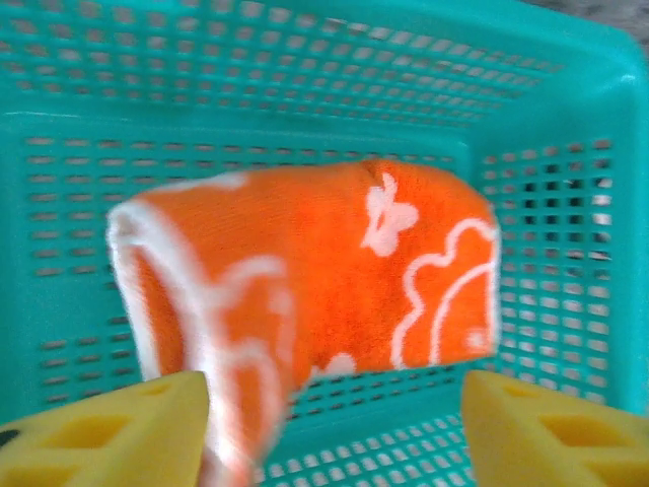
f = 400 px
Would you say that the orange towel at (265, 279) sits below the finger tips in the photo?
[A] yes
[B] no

B

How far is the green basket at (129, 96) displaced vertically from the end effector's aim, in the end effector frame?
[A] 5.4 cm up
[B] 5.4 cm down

A

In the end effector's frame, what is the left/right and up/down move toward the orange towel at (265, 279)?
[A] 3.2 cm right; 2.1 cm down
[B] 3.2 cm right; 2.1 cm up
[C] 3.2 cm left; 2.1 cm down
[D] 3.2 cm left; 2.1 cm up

C

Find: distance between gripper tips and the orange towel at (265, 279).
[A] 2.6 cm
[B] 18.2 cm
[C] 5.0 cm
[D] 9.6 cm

D

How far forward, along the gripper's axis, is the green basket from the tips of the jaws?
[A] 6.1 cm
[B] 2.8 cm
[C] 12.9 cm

C

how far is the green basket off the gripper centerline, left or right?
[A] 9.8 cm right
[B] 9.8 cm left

B

